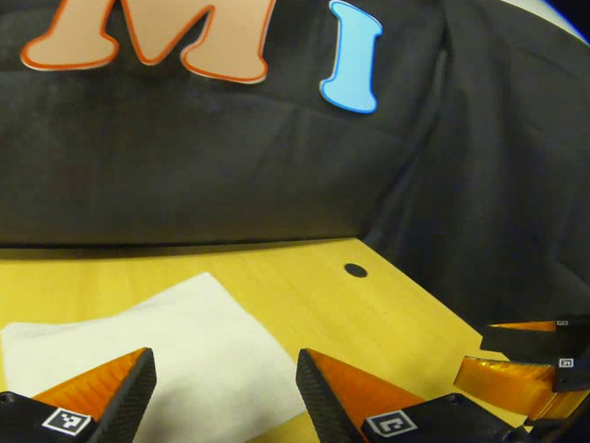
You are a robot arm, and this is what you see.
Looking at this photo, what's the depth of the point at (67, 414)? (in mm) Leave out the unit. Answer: 50
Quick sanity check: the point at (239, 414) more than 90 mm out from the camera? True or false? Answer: True
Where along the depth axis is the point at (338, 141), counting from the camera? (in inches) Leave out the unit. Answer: 18.0
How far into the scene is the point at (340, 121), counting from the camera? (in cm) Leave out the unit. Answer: 43.5
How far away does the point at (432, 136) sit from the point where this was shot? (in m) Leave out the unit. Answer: 0.630
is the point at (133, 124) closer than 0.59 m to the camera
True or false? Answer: True
